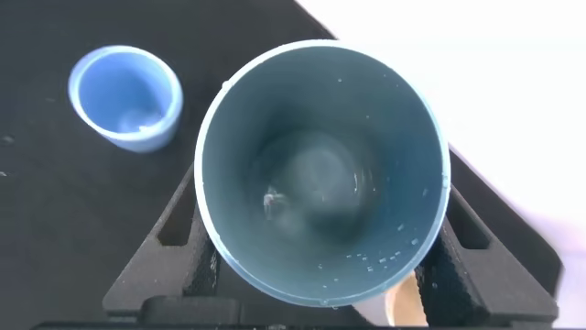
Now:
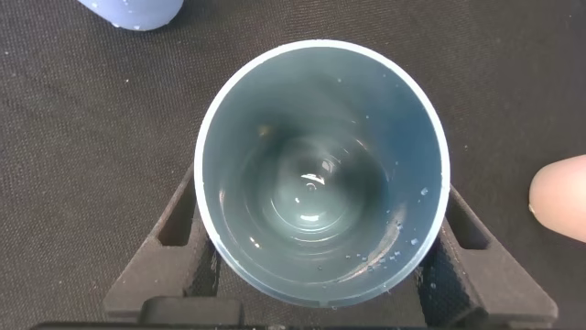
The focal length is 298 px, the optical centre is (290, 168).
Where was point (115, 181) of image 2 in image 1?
[101, 228]
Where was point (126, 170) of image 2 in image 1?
[109, 223]
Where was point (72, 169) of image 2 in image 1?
[80, 217]
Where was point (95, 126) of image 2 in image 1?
[100, 196]
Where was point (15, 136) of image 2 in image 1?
[56, 194]
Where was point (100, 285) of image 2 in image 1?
[74, 284]
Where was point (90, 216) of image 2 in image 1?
[81, 244]
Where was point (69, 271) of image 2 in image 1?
[59, 273]
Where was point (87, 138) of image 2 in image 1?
[93, 202]
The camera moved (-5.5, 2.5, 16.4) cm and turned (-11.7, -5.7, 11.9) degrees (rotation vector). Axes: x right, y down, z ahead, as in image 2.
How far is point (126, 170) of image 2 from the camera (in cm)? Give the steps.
In image 1: (109, 223)
Lens distortion: small
Corrected for the turn = (109, 223) rotated by (11.7, 5.7, -11.9) degrees = (159, 191)
Disparity in x = 159 - 126 = 33 px
Pixels from centre = 159 - 290 = -131 px
Depth = (focal length * move right - pixels from centre * move ahead) / disparity = (298 * (-5.5) - (-131) * 16.4) / 33 = (-1639 - (-2148.4)) / 33 = 509.4 / 33 = 15.4 cm
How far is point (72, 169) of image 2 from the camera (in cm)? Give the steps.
In image 1: (80, 217)
Lens distortion: small
Corrected for the turn = (80, 217) rotated by (11.7, 5.7, -11.9) degrees = (133, 191)
Disparity in x = 133 - 72 = 61 px
Pixels from centre = 133 - 290 = -157 px
Depth = (focal length * move right - pixels from centre * move ahead) / disparity = (298 * (-5.5) - (-157) * 16.4) / 61 = (-1639 - (-2574.8)) / 61 = 935.8 / 61 = 15.3 cm
